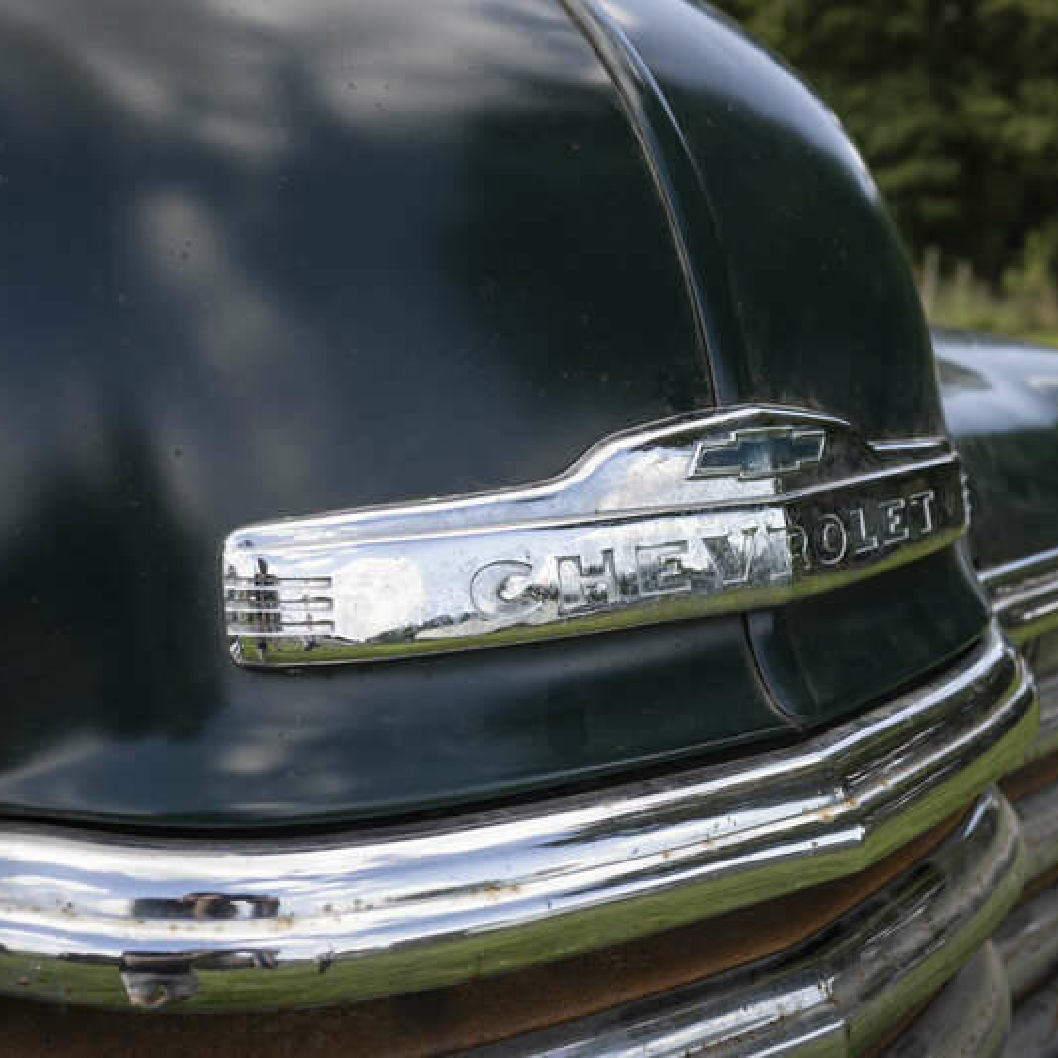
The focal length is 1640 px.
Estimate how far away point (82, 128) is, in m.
0.788
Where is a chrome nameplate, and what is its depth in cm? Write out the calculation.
Pixel: (594, 544)
Edge pixels: (225, 610), (957, 479)
Span in pixels = sqrt((957 - 225)**2 + (610 - 479)**2) = 744 px
Actual span ~ 36.8 cm
Distance = focal length * actual span / span in pixels = 1640 * 36.8 / 744 = 81.1 cm
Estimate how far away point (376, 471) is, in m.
0.798
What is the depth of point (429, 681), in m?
0.796
